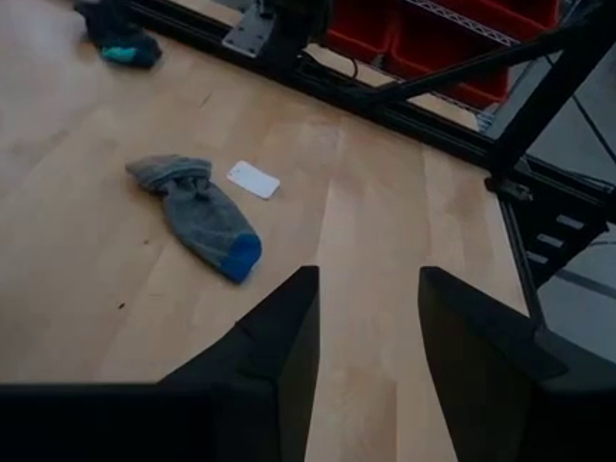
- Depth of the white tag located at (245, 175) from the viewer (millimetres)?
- About 488 mm.
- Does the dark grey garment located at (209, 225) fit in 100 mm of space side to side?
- Yes.
